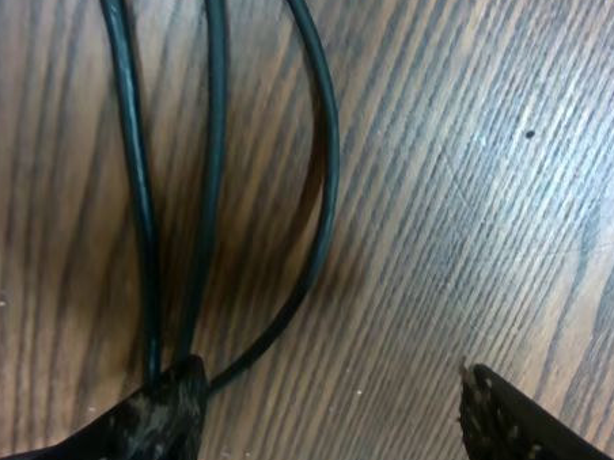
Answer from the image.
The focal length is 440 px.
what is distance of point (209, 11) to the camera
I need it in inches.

3.7 inches

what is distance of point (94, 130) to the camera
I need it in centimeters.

10.4 centimeters

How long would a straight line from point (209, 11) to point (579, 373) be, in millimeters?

149 millimeters

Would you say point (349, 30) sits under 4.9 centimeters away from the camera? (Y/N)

N

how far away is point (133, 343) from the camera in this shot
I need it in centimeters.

12.4 centimeters

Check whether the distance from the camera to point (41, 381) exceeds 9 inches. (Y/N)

N

